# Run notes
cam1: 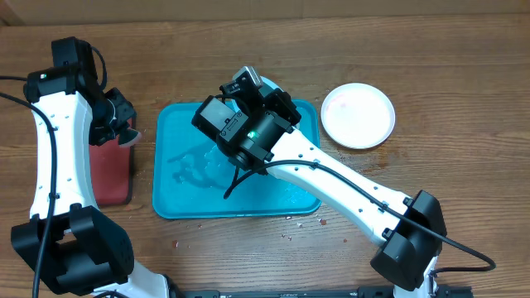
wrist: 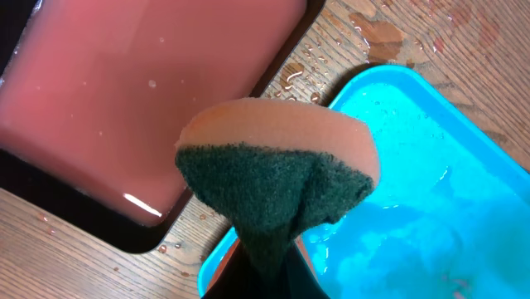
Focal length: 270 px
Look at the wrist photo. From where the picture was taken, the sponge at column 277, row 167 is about 65 mm away.
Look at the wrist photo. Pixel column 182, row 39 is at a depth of 218 mm.
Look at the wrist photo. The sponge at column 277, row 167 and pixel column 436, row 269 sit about 324 mm from each other.
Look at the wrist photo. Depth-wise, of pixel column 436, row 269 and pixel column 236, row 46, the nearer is pixel column 236, row 46.
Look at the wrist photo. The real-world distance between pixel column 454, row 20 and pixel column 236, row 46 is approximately 192 mm.
